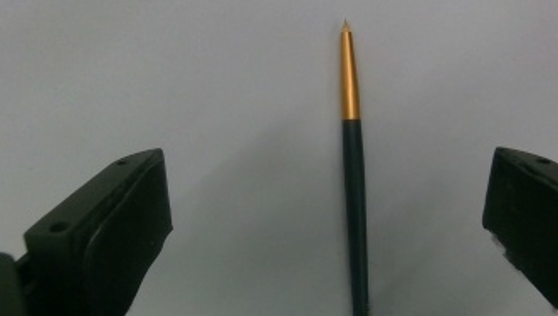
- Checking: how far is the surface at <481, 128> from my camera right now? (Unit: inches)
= 5.9
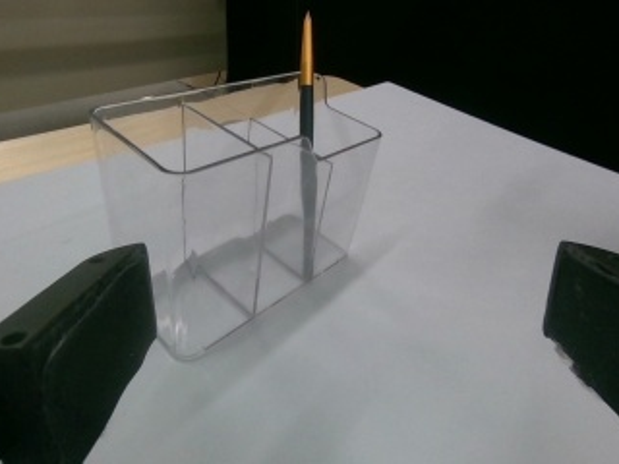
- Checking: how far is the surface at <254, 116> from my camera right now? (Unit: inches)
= 8.9
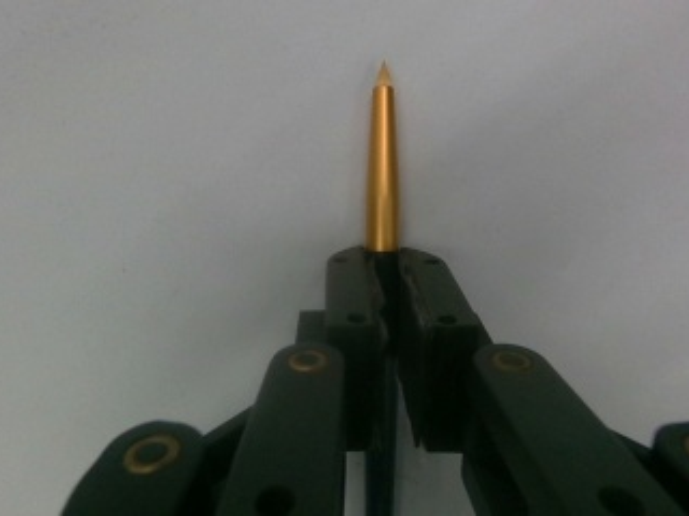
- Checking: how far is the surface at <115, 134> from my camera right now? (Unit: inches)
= 3.9
